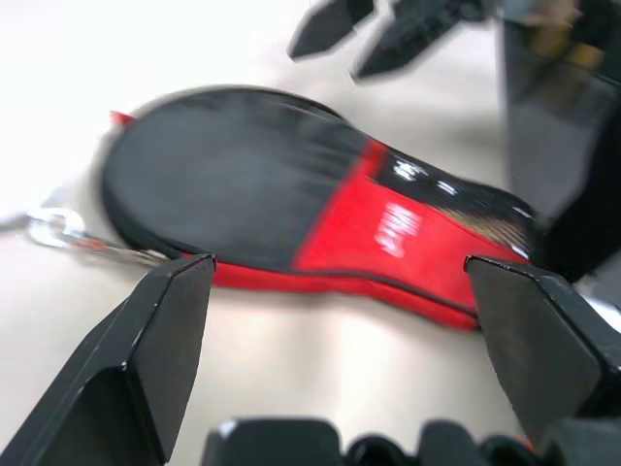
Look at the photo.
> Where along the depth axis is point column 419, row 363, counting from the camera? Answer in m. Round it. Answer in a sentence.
I'd estimate 0.19 metres.
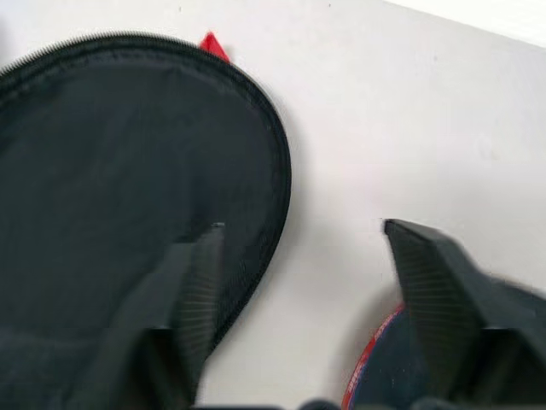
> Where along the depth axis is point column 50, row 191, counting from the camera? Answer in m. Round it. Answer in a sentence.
I'd estimate 0.19 metres.
